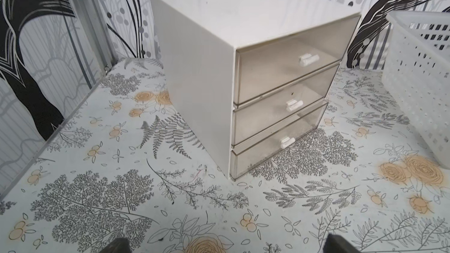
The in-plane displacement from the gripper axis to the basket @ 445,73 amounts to 25.8 cm to the right and 3.7 cm up.
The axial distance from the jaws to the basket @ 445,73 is 17.4 cm.
